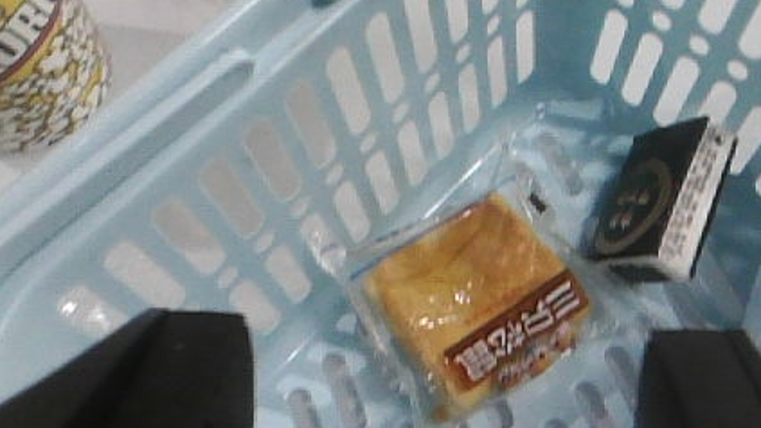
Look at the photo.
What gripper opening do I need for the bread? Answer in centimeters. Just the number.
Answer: 7.2
